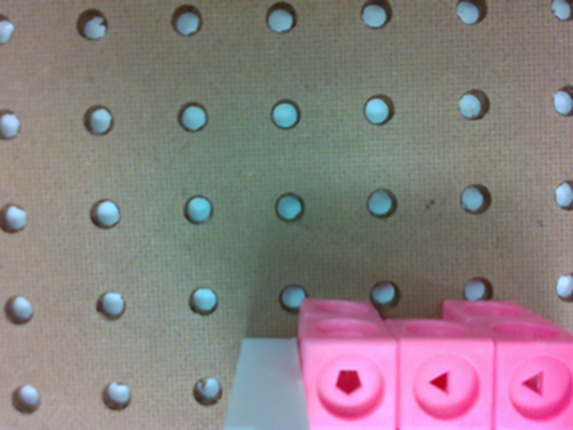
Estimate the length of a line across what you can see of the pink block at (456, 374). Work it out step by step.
Actual span ≈ 1.9 cm
Edge pixels: (400, 374), (493, 374)
Apparent span = 493 - 400 = 93 px
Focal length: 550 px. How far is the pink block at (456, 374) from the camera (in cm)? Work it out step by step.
Depth = focal length × actual span / apparent span = 550 × 1.9 / 93 = 11.2 cm
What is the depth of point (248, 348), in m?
0.145
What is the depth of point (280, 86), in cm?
14.8
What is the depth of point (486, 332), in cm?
12.0
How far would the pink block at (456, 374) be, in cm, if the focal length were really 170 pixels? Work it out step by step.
Depth = focal length × actual span / apparent span = 170 × 1.9 / 93 = 3.5 cm
